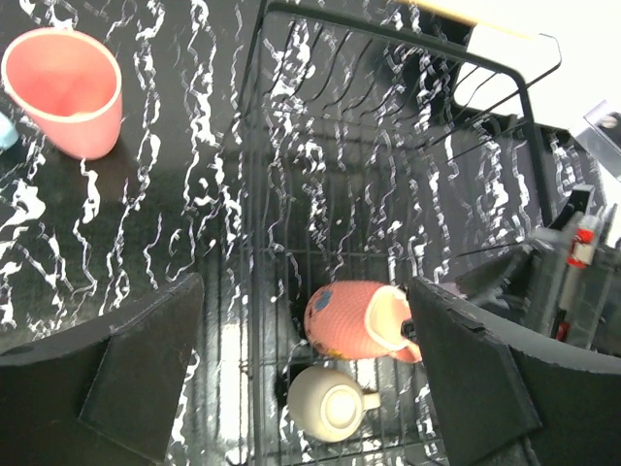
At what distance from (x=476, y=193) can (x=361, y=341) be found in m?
0.35

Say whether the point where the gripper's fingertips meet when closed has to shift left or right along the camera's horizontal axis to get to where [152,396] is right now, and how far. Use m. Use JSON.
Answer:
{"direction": "left", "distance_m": 0.041}

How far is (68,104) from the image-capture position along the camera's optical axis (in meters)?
0.37

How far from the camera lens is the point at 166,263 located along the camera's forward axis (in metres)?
0.38

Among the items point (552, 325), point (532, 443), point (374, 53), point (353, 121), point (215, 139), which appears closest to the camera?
point (532, 443)

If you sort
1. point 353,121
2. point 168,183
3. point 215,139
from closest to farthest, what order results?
point 168,183 → point 215,139 → point 353,121

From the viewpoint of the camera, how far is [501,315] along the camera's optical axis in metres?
0.20

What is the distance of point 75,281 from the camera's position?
351mm

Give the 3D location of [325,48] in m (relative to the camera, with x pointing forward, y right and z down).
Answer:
(0.521, 0.019, -0.261)

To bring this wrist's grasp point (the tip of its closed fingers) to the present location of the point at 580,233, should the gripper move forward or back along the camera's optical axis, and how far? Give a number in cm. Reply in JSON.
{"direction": "forward", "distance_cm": 3.3}

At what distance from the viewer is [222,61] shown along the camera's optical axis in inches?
18.02

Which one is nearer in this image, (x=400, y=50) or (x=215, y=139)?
(x=215, y=139)

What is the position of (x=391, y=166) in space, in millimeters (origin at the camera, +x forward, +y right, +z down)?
(516, 109, -96)

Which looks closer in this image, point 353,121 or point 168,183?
point 168,183

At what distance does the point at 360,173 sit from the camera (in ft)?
1.63

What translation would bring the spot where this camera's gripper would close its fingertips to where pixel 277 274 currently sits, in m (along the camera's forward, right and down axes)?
(0.276, -0.036, 0.023)

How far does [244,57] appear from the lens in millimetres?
469

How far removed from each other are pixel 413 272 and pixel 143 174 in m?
0.34

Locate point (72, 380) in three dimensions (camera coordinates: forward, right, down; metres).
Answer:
(0.067, -0.043, 0.026)

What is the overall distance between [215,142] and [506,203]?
443 mm

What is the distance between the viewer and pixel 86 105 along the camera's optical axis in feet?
1.21

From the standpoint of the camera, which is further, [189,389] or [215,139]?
[215,139]

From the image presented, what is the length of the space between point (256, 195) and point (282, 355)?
17.9 cm

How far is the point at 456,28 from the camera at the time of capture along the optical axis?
0.63 meters

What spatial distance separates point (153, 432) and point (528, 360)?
95 millimetres

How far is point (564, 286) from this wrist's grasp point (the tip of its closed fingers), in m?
0.14
